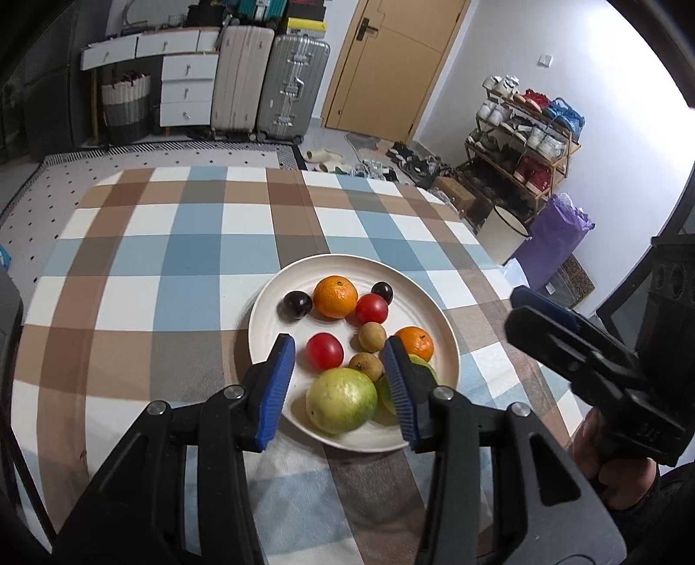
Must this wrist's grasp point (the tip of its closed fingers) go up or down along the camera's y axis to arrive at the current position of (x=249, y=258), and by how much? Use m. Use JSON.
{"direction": "up", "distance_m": 0.050}

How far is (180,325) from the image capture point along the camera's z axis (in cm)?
20.3

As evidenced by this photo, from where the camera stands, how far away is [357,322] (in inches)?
10.22

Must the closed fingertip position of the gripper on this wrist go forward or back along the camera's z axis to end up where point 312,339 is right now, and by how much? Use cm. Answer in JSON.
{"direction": "forward", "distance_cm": 7.9}

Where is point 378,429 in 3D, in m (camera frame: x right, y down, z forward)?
(0.031, 0.127, 0.188)

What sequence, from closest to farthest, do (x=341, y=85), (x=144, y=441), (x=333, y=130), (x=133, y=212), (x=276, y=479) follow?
1. (x=144, y=441)
2. (x=276, y=479)
3. (x=133, y=212)
4. (x=341, y=85)
5. (x=333, y=130)

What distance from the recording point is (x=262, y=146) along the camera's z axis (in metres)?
1.463

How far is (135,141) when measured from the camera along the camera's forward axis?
3.871ft

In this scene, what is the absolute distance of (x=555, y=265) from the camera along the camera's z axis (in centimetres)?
106.1

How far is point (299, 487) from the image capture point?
0.145m

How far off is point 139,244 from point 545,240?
150.8 cm

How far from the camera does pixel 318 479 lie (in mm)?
153

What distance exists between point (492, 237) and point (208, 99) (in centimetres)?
177.0

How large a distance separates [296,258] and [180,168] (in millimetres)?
270

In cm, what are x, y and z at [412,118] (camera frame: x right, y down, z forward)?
(68.2, -145.7, 217.0)

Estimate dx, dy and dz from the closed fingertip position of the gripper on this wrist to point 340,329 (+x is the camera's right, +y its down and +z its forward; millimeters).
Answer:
(0, 19, 119)

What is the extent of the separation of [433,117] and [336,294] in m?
2.531

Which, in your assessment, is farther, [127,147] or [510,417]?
[127,147]

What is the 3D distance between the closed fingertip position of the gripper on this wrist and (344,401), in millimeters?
54

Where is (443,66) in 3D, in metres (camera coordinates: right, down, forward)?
(0.929, -1.856, 1.750)

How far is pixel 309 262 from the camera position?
0.267m

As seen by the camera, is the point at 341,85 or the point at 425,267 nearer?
the point at 425,267

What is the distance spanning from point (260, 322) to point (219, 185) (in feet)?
0.824

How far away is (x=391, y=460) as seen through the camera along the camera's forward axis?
176 mm

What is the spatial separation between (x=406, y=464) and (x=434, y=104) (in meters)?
2.693

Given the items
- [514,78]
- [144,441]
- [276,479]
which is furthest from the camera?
[514,78]
